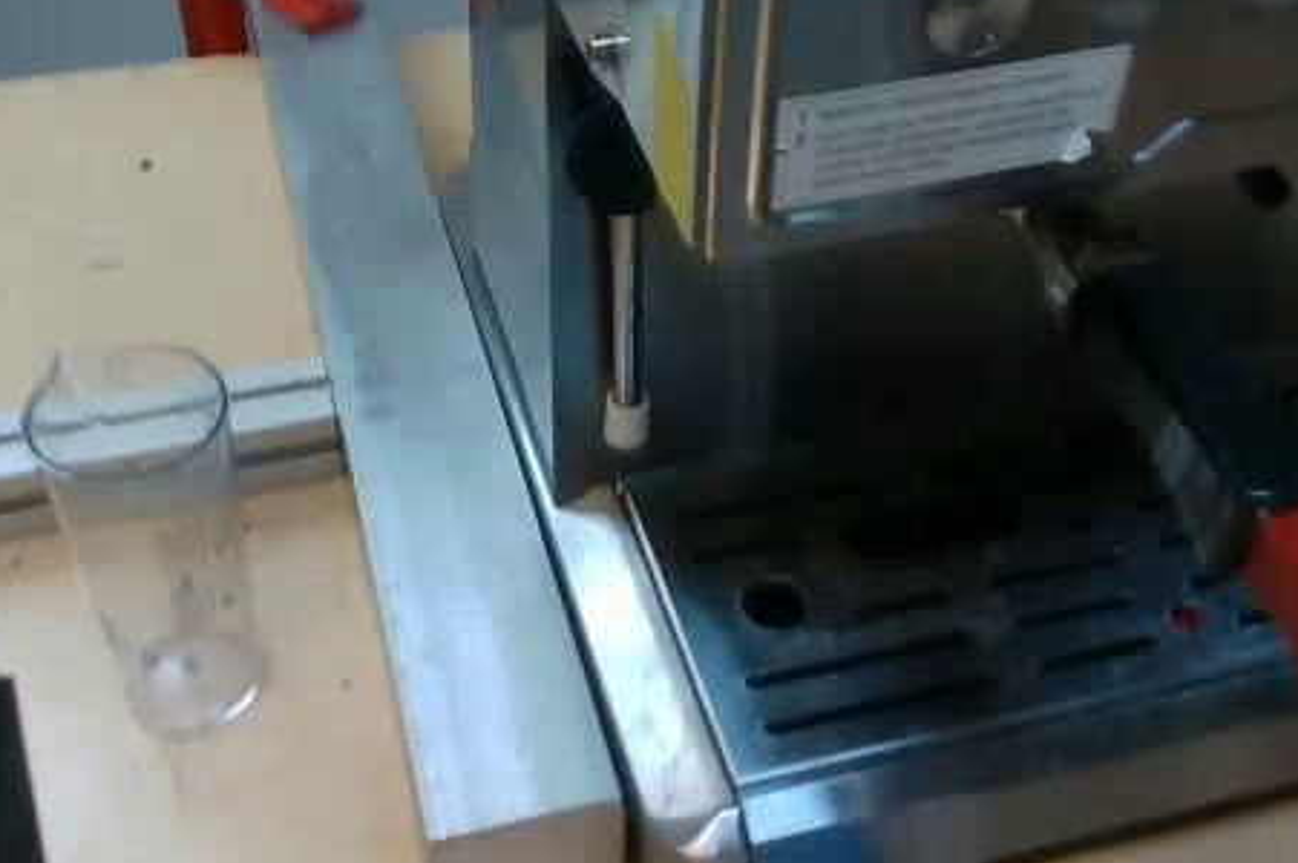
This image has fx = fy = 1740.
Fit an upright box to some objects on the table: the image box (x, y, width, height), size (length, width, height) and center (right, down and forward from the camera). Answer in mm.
clear glass: [23, 345, 245, 391], [51, 49, 110], [-138, 34, 496] mm

